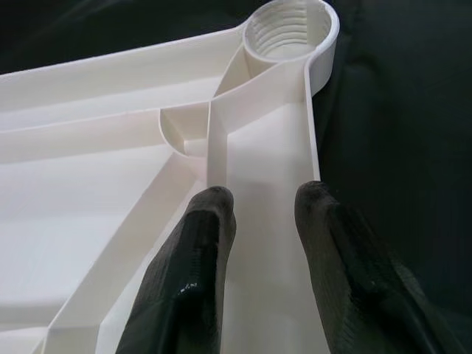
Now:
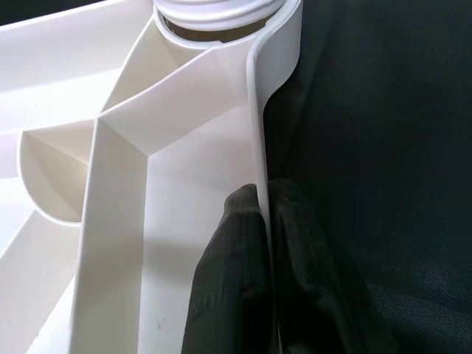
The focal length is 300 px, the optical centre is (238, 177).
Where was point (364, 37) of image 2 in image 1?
[378, 57]
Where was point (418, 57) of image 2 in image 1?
[416, 70]
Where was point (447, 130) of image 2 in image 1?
[435, 119]
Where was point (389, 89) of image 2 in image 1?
[395, 92]
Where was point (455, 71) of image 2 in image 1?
[442, 80]
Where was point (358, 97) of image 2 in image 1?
[373, 97]
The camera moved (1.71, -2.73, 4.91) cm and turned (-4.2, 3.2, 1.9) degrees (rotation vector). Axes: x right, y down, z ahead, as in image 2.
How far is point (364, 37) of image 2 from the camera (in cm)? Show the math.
In image 1: (378, 57)
Lens distortion: small
Without the rotation = (378, 57) rotated by (4.2, -3.2, -1.9) degrees = (358, 30)
Disparity in y = 30 - 37 = -7 px, too small to triangulate
Depth by eye ≈ 12.2 cm
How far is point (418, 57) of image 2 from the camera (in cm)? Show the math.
In image 1: (416, 70)
Lens distortion: small
Without the rotation = (416, 70) rotated by (4.2, -3.2, -1.9) degrees = (395, 43)
Disparity in x = 395 - 418 = -23 px
Pixels from centre = 395 - 238 = 157 px
Depth = (focal length · move right - pixels from centre · move ahead) / disparity = (300 · 1.71 - 157 · 4.91) / (-23) = (513 - 770.87) / (-23) = -257.87 / (-23) = 11.2 cm
